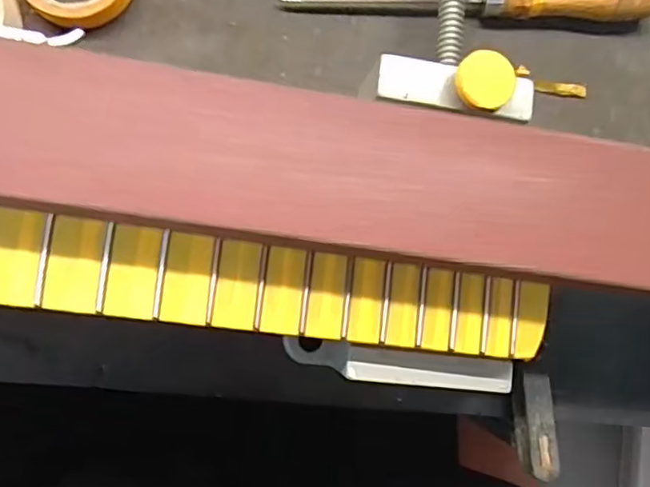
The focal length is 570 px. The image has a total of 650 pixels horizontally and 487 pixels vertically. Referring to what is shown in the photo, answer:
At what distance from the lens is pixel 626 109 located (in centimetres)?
29.0

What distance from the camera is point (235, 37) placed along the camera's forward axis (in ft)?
0.917

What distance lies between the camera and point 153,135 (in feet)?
0.616

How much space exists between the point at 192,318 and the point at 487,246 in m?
0.105

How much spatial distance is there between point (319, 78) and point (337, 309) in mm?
128

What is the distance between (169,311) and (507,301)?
12.4cm

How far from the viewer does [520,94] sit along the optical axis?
24.0 cm

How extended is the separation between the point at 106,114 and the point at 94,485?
34.7 centimetres

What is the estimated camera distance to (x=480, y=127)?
0.194 metres

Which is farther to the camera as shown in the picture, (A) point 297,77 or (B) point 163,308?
(A) point 297,77

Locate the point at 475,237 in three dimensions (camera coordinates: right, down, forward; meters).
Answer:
(0.051, -0.002, 0.188)

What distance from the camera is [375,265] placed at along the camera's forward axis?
21.0 centimetres

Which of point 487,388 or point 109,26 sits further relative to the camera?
point 109,26

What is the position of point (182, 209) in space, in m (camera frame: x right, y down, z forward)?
(-0.047, -0.011, 0.189)

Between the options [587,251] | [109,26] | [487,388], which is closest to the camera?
[587,251]

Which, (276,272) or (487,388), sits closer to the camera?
(276,272)

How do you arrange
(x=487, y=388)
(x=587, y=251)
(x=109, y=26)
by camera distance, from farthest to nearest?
(x=109, y=26), (x=487, y=388), (x=587, y=251)

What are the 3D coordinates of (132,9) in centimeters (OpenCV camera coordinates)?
(-9.3, -11.4, 27.6)

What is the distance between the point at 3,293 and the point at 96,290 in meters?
0.031

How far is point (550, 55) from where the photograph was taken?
289 mm

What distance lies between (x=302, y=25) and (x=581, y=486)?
0.936 metres

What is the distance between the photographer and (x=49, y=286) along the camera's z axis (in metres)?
0.200

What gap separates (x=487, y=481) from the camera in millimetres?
436
